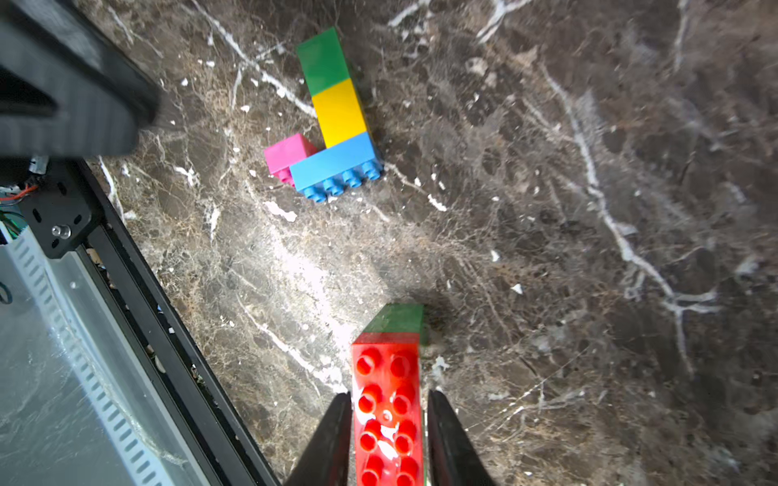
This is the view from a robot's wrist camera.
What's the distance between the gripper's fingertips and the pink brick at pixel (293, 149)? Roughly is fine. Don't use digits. Eighteen centimetres
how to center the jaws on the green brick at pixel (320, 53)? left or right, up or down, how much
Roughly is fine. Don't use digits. Five centimetres left, twelve centimetres up
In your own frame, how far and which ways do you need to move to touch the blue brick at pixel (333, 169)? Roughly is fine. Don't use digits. Four centimetres left, five centimetres up, fourteen centimetres forward
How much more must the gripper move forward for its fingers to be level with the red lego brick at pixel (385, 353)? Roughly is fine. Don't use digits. Three centimetres
